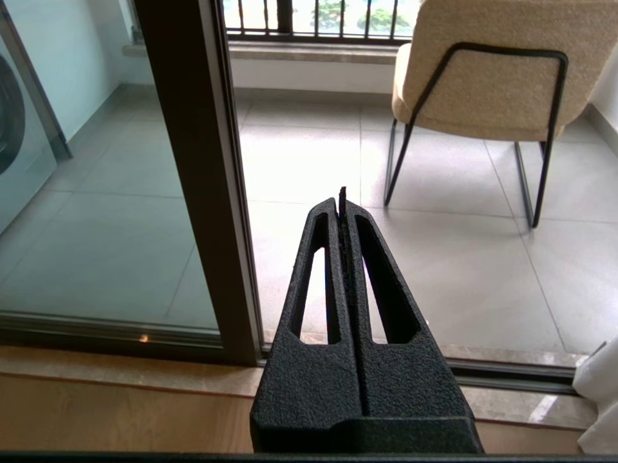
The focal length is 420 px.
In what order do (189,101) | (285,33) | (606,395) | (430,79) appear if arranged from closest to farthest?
(189,101), (606,395), (430,79), (285,33)

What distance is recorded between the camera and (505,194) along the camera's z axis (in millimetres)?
1802

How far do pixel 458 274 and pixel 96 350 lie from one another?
1.17 m

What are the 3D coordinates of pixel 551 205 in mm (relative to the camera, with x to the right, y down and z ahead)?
(1006, -106, 1754)

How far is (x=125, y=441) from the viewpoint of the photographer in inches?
39.65

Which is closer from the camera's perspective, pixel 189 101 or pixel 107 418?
pixel 189 101

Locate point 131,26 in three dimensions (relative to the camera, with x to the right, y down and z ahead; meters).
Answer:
(-0.239, -0.277, 0.567)

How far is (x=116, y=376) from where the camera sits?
1129 millimetres

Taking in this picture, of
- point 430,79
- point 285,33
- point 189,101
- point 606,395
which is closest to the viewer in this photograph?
point 189,101

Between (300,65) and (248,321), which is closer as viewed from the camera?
(248,321)

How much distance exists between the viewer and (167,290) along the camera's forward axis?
39.37 inches

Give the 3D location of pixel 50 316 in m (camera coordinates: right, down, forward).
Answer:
(-0.712, 0.236, 1.141)

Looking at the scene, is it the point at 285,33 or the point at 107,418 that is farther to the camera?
the point at 285,33

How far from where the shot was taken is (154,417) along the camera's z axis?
105.4cm

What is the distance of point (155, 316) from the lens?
108.9 cm

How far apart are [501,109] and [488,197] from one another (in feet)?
1.67

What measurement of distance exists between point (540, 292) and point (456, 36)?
34.01 inches

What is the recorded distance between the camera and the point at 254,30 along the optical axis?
2245 mm

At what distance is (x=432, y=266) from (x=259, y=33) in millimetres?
1567

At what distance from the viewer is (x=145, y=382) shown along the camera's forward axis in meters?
1.12

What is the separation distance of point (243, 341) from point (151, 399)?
289 millimetres

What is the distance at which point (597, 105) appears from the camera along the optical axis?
2.21 metres

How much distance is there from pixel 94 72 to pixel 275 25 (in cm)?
181.5
